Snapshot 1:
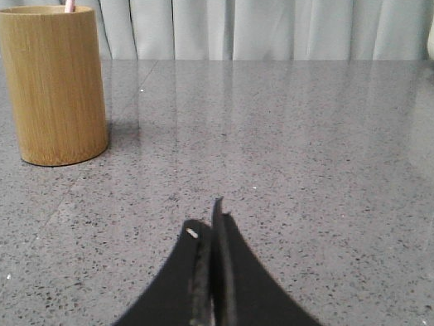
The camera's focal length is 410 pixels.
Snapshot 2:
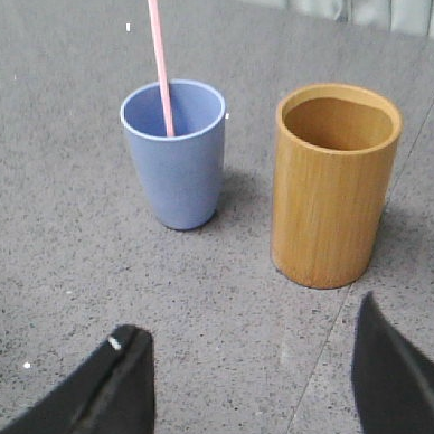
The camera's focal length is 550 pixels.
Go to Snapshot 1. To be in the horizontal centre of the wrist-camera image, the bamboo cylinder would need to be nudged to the right.
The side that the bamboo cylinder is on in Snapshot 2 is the right.
